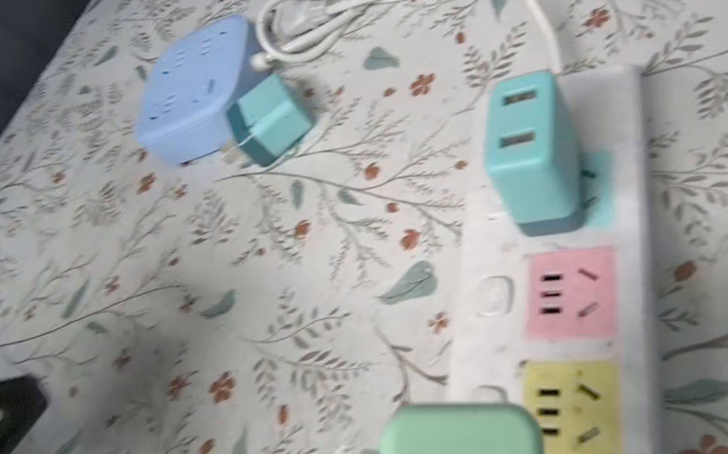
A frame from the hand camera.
Operator: Need depth of the teal plug at pixel column 532, row 155 from the camera.
Robot: 17.2 cm
Operator: What distance separates the pink socket at pixel column 570, row 294 from the camera?
Robot: 19.1 cm
Operator: Of the yellow socket at pixel column 570, row 416 and the white power strip at pixel column 490, row 294, which has the smaller depth?
Robot: the yellow socket
Operator: how far away is pixel column 172, row 356 from the camera in this shot
Robot: 34.6 cm
